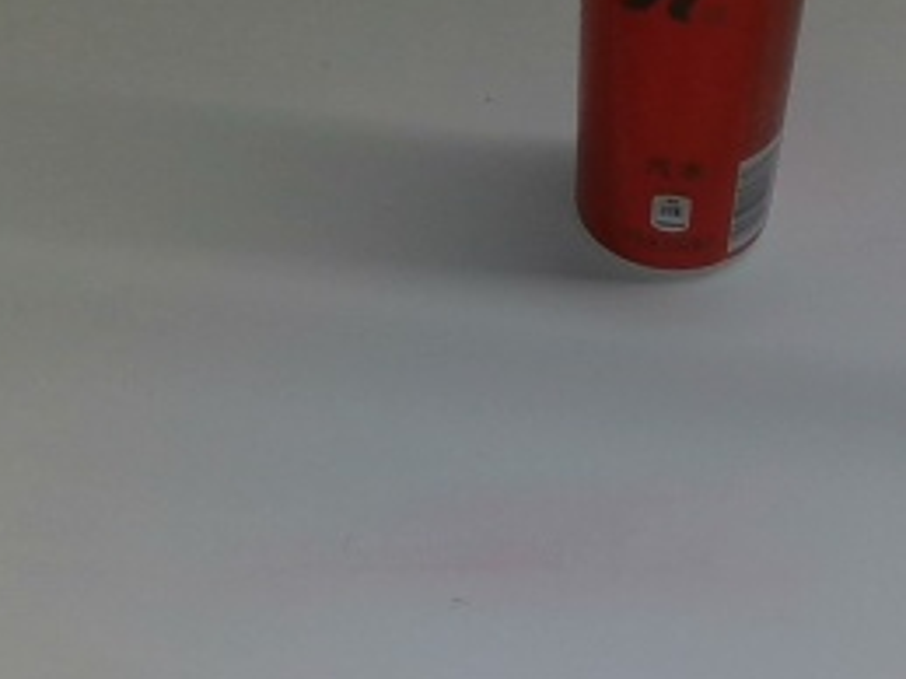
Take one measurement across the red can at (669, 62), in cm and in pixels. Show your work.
Actual size ≈ 5.3 cm
Edge pixels: (581, 60), (787, 66)
Size in pixels = √((787 - 581)² + (66 - 60)²) = 206 px
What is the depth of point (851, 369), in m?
0.44
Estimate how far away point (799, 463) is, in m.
0.42
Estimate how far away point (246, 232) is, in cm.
46.1
